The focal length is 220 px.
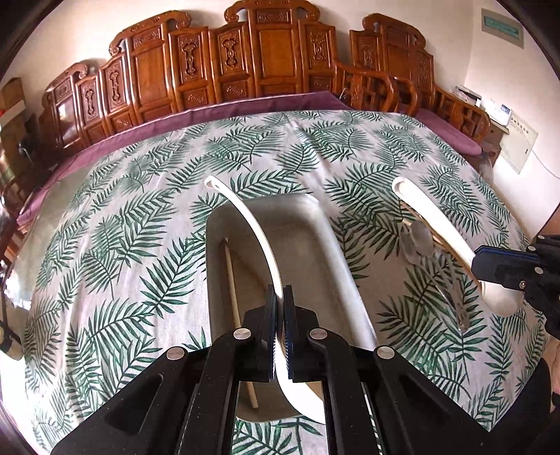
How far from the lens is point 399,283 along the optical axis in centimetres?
22.3

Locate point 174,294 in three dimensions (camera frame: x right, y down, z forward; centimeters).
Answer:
(-12.0, 6.4, 22.0)

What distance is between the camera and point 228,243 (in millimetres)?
254

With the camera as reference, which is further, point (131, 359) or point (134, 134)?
point (134, 134)

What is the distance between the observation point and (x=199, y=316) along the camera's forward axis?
0.205 meters

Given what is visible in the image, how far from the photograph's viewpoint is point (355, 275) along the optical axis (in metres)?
0.232

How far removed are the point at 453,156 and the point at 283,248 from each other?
57.9 cm

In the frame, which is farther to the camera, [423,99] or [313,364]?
[423,99]

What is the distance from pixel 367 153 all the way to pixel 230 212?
31.9 centimetres

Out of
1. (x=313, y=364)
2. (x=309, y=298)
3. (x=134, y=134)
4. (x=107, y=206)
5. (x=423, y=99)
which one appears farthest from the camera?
(x=423, y=99)

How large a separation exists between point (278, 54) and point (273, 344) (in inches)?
50.42

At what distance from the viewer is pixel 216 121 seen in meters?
0.510

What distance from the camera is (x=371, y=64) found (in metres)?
0.902

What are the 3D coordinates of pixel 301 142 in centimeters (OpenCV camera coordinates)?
(4.5, -19.7, 41.3)

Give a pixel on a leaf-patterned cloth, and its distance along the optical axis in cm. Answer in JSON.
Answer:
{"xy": [140, 216], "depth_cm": 29.7}

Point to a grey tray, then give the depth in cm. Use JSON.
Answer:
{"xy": [315, 216], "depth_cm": 24.3}

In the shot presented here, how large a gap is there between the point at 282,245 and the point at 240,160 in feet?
0.690

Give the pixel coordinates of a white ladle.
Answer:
(245,214)

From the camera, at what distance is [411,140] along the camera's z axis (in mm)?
457

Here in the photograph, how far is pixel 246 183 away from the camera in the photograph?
33.3 centimetres
